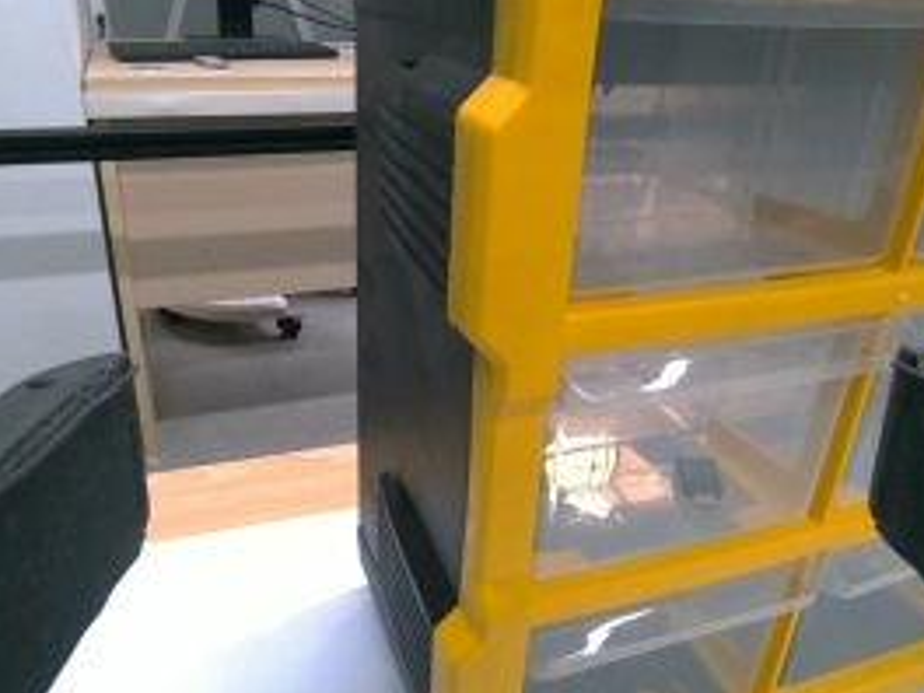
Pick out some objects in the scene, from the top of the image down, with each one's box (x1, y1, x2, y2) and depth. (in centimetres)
1. black keyboard: [108, 38, 340, 63], 136.6 cm
2. wooden desk: [84, 46, 357, 455], 135.2 cm
3. wooden desk: [147, 444, 357, 542], 50.3 cm

